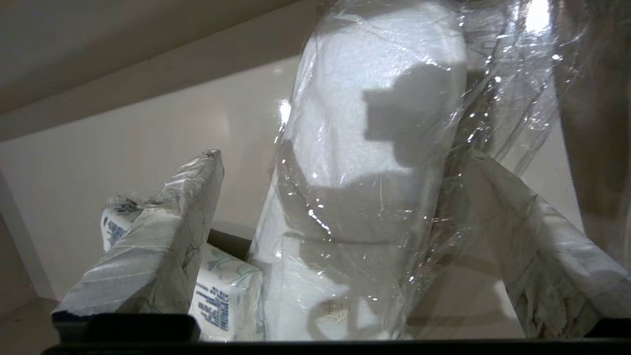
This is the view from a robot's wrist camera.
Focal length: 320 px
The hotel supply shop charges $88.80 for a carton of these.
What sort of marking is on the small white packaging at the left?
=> Blue printing
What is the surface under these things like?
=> Smooth, pale and slightly shiny
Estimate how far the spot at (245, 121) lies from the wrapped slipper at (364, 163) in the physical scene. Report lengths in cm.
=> 10.2
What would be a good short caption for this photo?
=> Gripper reaching for a wrapped slipper
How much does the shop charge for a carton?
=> $88.80
